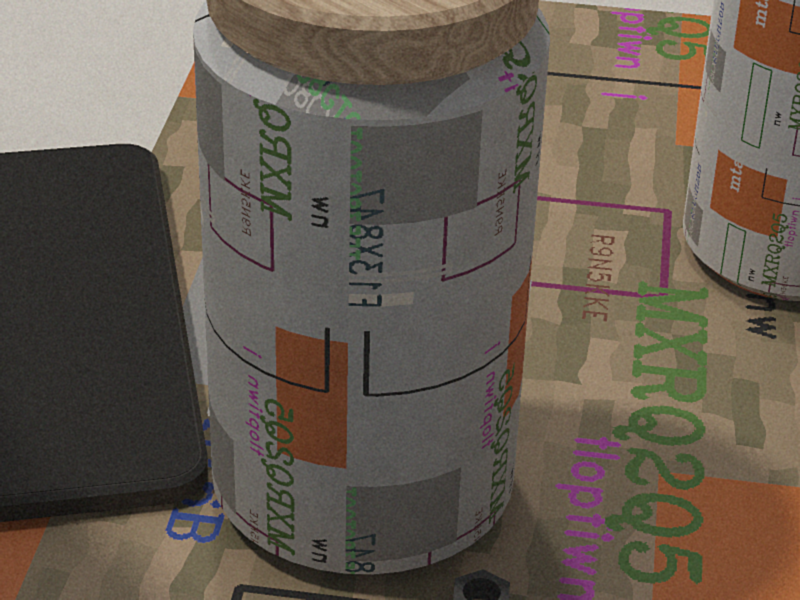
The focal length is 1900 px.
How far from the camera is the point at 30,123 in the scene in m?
0.615

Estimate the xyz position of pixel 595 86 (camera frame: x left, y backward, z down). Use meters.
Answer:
(-0.066, -0.643, -0.072)

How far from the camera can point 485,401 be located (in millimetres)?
428

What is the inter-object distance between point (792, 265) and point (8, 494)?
0.224 m

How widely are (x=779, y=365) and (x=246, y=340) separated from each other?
17.4cm

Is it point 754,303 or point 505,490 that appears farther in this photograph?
point 754,303

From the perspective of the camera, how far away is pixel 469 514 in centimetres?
44.6

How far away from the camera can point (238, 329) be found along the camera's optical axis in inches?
16.43

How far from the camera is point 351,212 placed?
38.4 cm

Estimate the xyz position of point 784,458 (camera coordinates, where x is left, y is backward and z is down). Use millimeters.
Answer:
(-99, -491, 41)

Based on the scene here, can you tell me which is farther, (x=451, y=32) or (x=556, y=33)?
(x=556, y=33)

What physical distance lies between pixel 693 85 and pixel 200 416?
24.1cm

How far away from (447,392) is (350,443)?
0.024 metres

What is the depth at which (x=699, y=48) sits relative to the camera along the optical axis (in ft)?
2.185

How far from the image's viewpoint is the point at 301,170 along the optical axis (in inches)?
15.00

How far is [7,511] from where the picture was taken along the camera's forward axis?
18.12 inches

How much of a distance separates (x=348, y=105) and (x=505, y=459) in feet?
0.378

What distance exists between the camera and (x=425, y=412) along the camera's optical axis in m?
0.418

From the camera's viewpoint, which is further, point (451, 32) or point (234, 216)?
point (234, 216)

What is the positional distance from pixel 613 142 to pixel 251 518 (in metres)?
0.221

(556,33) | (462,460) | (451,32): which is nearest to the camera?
(451,32)

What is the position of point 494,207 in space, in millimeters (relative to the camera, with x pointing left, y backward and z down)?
(-20, -396, -19)

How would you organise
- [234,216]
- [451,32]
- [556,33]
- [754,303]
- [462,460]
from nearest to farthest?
[451,32], [234,216], [462,460], [754,303], [556,33]
